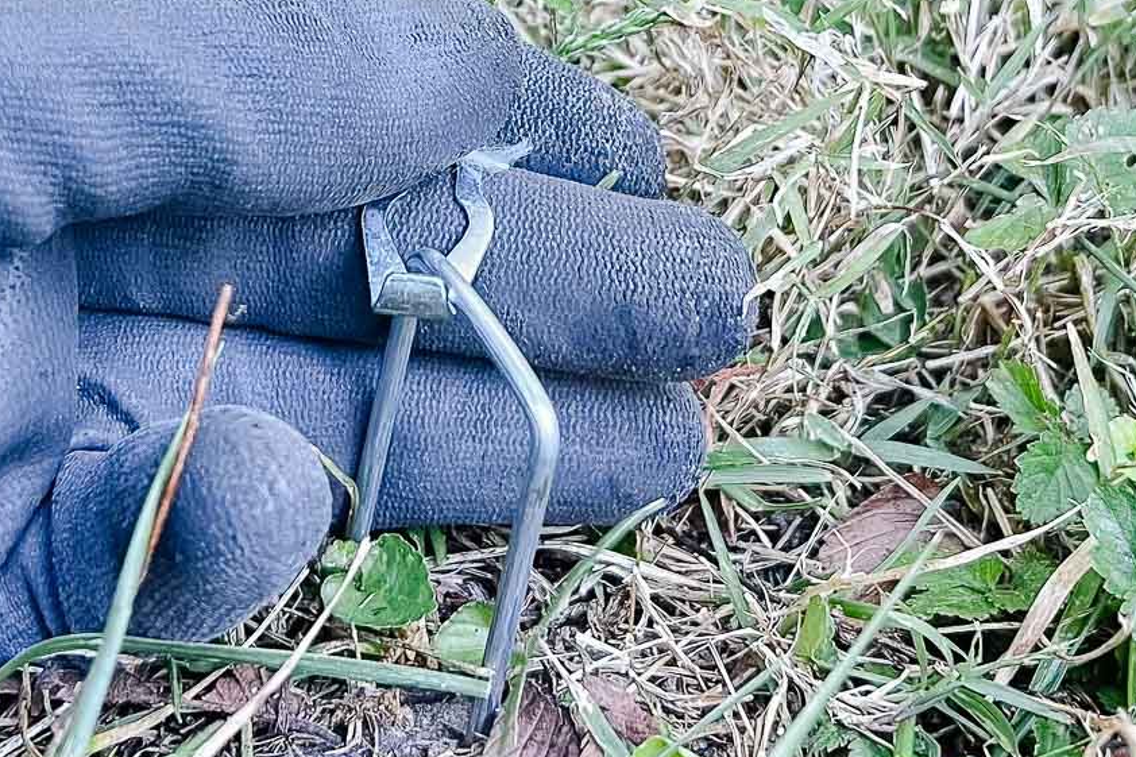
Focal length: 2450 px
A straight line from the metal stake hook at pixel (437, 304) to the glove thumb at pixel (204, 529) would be 5.5 centimetres long.
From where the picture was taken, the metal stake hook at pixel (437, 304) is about 36.6 centimetres away.
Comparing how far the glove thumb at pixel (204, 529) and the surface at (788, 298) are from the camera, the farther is the surface at (788, 298).
